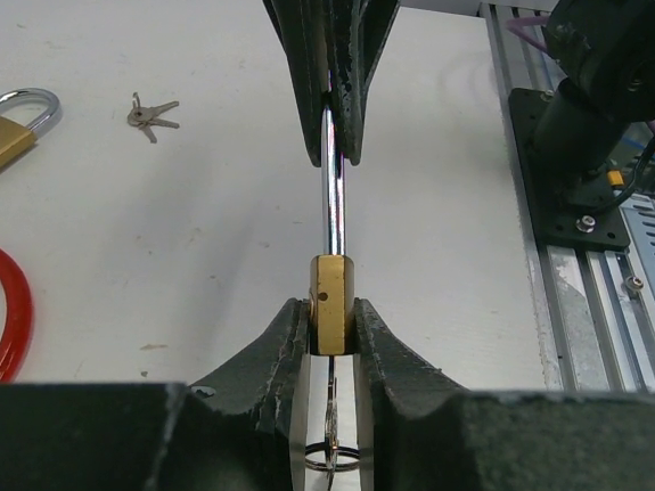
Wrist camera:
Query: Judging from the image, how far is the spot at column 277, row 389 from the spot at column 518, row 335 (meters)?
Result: Roughly 0.242 meters in a straight line.
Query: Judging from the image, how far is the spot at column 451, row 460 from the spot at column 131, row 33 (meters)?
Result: Roughly 0.542 meters in a straight line.
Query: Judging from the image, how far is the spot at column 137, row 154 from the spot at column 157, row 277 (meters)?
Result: Roughly 0.125 meters in a straight line.
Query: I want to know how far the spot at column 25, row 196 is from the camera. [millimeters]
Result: I'd say 324 millimeters.
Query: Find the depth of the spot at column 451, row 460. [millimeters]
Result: 40 millimeters or so.
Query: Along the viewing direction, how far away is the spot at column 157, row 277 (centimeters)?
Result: It's roughly 28.8 centimeters from the lens.
